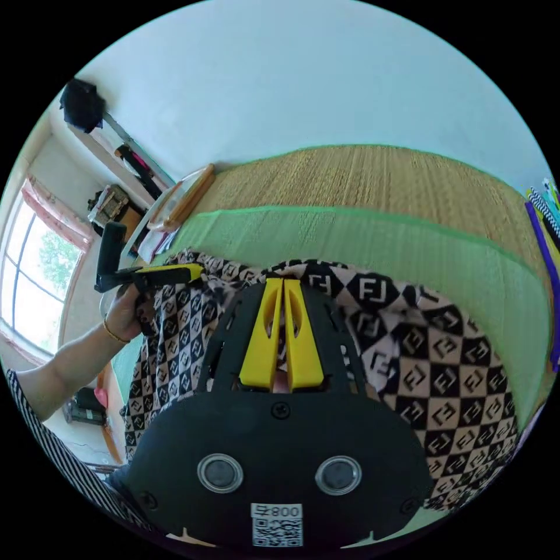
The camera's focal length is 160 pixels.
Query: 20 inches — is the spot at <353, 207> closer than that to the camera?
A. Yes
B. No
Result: A
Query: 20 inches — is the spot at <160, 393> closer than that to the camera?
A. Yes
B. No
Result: A
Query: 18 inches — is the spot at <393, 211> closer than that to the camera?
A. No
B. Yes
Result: B
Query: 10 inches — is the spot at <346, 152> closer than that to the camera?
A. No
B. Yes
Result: A
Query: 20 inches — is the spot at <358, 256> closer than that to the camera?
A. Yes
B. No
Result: A
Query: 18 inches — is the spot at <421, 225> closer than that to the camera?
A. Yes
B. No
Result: A
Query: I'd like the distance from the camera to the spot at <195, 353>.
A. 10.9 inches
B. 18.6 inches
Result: A
